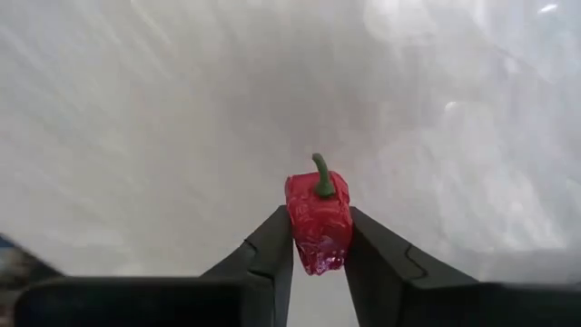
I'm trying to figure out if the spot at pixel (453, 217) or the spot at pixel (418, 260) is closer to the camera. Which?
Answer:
the spot at pixel (418, 260)
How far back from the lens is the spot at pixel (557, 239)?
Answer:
0.148 metres
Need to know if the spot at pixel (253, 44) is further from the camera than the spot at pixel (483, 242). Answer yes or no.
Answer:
no
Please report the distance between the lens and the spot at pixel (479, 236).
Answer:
0.150 metres
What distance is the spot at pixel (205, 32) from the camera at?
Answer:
0.113 metres
